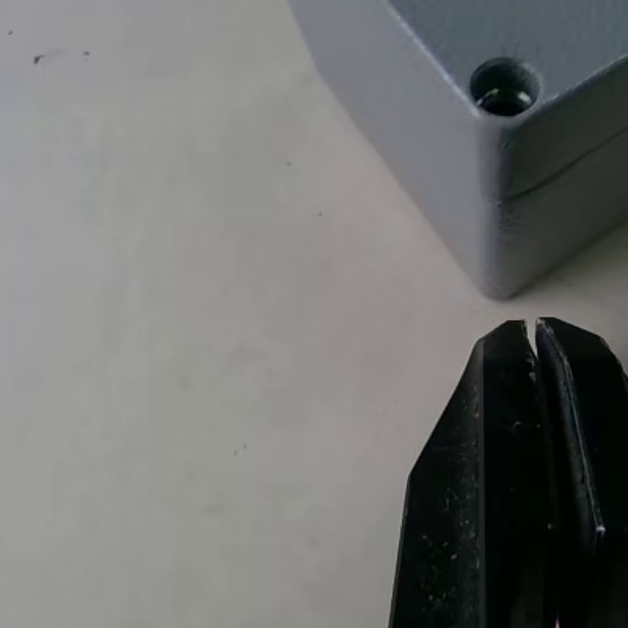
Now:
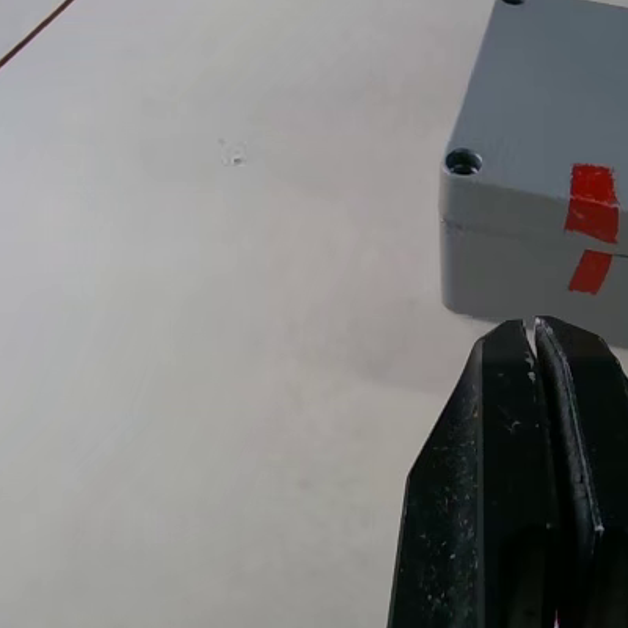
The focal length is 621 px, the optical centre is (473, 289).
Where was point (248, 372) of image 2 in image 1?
[102, 371]
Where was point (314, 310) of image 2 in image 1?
[180, 261]
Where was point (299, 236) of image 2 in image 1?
[140, 158]
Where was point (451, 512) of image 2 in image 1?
on the gripper
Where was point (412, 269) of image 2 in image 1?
[307, 173]
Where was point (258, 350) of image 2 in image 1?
[110, 336]
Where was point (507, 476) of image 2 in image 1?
on the gripper
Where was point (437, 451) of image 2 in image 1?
on the gripper
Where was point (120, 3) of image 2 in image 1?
out of view
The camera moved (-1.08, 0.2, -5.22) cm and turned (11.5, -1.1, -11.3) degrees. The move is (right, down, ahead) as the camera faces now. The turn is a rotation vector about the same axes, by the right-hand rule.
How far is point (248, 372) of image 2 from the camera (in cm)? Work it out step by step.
In image 1: (102, 371)
Lens distortion: small
Corrected for the turn = (102, 371) rotated by (-11.5, 1.1, 11.3) degrees = (84, 424)
Parallax in x = 84 − 248 = -164 px
Pixels from centre = 84 − 473 = -389 px
Depth = (focal length × move right − pixels from centre × move ahead) / parallax = (621 × (-1.08) − (-389) × (-5.22)) / (-164) = (-670.68 − 2030.58) / (-164) = -2701.26 / (-164) = 16.5 cm
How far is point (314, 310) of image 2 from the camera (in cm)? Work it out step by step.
In image 1: (180, 261)
Lens distortion: small
Corrected for the turn = (180, 261) rotated by (-11.5, 1.1, 11.3) degrees = (193, 330)
Parallax in x = 193 − 314 = -121 px
Pixels from centre = 193 − 473 = -280 px
Depth = (focal length × move right − pixels from centre × move ahead) / parallax = (621 × (-1.08) − (-280) × (-5.22)) / (-121) = (-670.68 − 1461.6) / (-121) = -2132.28 / (-121) = 17.6 cm
